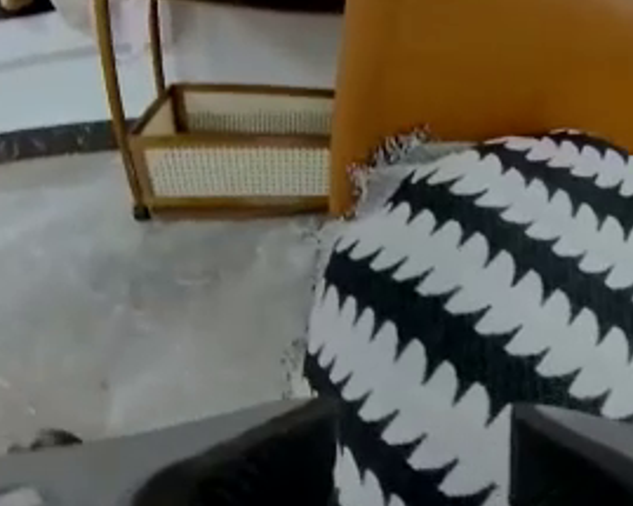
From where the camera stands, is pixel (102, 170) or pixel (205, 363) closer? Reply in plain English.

Between pixel (102, 170) and pixel (205, 363), the one that comes first in depth is pixel (205, 363).

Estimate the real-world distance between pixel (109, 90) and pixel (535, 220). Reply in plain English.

The distance separating pixel (109, 90) and pixel (535, 220) is roughly 67.3 cm.

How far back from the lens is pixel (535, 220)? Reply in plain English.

Seen from the camera, pixel (535, 220) lies at a depth of 17.2 cm.

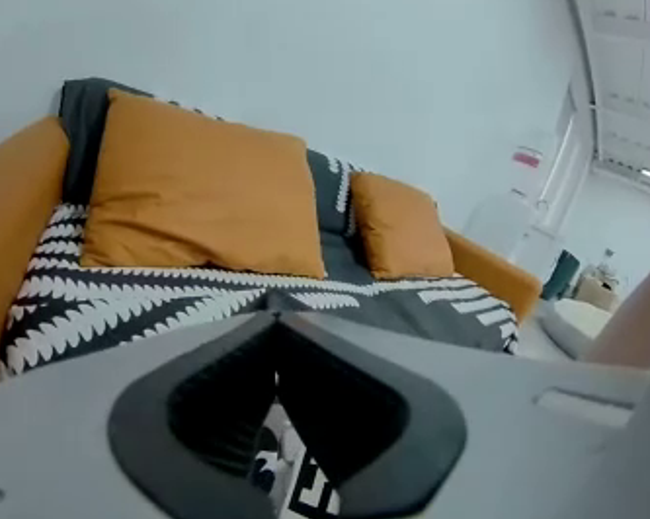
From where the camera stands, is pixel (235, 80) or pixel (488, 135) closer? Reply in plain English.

Between pixel (235, 80) and pixel (488, 135), the one that comes first in depth is pixel (235, 80).

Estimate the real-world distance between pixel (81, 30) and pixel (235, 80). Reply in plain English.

The distance separating pixel (81, 30) and pixel (235, 80) is roughly 43.4 cm.

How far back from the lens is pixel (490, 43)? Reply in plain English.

Seen from the camera, pixel (490, 43) lies at a depth of 124.0 cm.

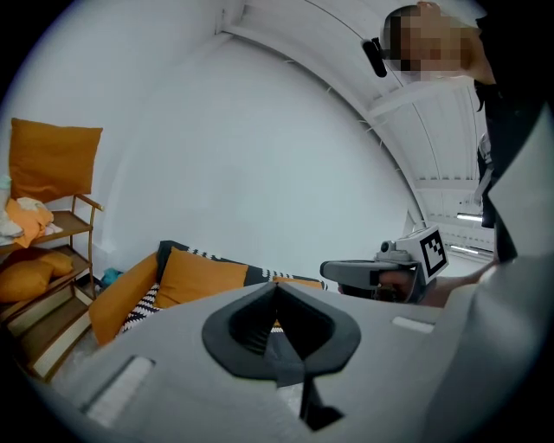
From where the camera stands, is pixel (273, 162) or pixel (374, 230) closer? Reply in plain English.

Between pixel (273, 162) and pixel (374, 230), the one that comes first in depth is pixel (273, 162).

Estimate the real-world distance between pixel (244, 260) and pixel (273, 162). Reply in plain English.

The distance separating pixel (244, 260) and pixel (273, 162) is roughly 86.1 cm.

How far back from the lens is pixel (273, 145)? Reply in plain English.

Seen from the camera, pixel (273, 145) lies at a depth of 103.5 cm.

